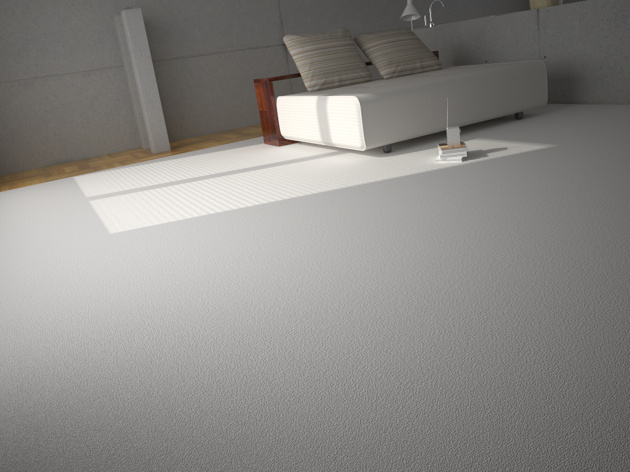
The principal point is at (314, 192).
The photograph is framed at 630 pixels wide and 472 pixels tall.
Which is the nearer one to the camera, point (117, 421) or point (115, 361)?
point (117, 421)

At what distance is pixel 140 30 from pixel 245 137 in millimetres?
1734

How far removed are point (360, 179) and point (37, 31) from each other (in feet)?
16.4

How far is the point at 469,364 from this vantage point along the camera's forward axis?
1.50 meters

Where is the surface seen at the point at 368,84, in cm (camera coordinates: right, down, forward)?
(54, -108, 543)

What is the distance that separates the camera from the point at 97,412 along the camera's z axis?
1.53 metres

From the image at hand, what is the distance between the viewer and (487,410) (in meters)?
1.31

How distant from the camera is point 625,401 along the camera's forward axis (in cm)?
127

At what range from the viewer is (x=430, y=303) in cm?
187

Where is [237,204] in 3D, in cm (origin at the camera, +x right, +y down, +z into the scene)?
(-51, 8, 359)

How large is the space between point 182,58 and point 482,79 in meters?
4.32

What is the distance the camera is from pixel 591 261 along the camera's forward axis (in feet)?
6.60

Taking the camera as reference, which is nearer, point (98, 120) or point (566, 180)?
point (566, 180)

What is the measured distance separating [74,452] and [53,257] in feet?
6.15

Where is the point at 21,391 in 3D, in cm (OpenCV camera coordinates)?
(-92, 62, 170)

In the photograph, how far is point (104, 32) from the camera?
696cm

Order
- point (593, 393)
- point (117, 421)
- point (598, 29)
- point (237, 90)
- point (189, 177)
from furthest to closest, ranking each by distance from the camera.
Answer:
point (237, 90)
point (598, 29)
point (189, 177)
point (117, 421)
point (593, 393)

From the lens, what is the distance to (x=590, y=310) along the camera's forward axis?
5.51 ft

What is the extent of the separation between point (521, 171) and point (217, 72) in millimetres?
5338

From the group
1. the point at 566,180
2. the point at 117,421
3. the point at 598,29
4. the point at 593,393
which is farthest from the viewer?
the point at 598,29

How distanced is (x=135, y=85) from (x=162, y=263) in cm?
481

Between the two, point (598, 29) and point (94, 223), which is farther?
point (598, 29)

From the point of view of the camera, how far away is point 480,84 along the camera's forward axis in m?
4.81
